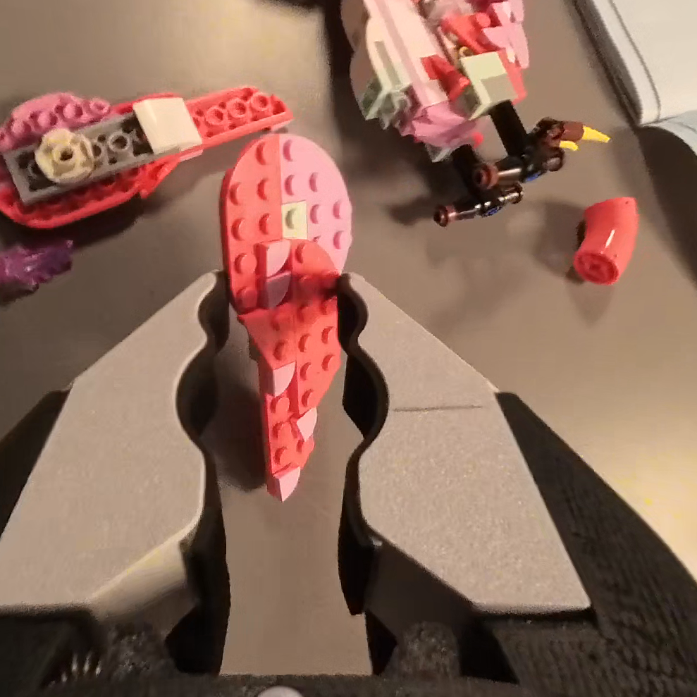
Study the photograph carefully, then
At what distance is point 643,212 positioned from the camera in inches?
8.72

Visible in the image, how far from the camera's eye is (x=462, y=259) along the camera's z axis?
198 millimetres

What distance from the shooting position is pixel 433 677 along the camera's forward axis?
0.059 metres

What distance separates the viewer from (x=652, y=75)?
0.230 meters

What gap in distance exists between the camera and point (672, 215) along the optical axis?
22.5 cm

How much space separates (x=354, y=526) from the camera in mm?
74

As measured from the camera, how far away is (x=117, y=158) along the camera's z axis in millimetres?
164

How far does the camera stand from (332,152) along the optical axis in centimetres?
19.4

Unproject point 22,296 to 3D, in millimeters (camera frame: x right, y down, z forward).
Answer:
(-98, -16, 158)

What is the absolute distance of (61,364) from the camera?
0.515ft

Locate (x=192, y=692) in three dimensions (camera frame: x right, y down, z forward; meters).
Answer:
(-0.015, 0.032, 0.052)
